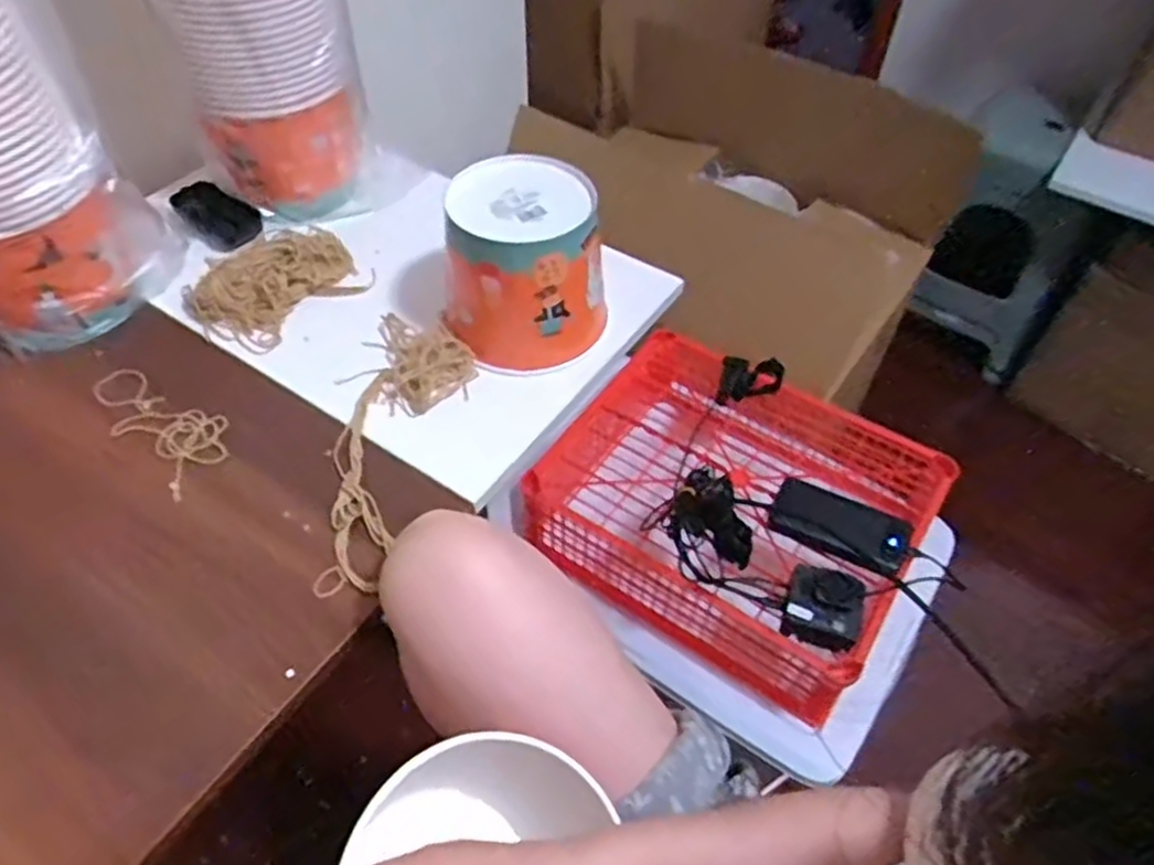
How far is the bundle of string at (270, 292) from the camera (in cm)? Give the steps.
Endpoints: (204, 332), (345, 245)
Real span ≈ 15.9 cm
Apparent span = √((345 - 204)² + (332 - 245)²) = 166 px
Focal length ≈ 760 px
Distance from the camera = focal length · real span / apparent span = 760 · 15.9 / 166 = 72.8 cm
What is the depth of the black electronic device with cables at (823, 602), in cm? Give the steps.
Endpoints: (784, 601), (863, 623)
Real span ≈ 8.9 cm
Apparent span = √((863 - 784)² + (623 - 601)²) = 82 px
Distance from the camera = focal length · real span / apparent span = 760 · 8.9 / 82 = 82.5 cm
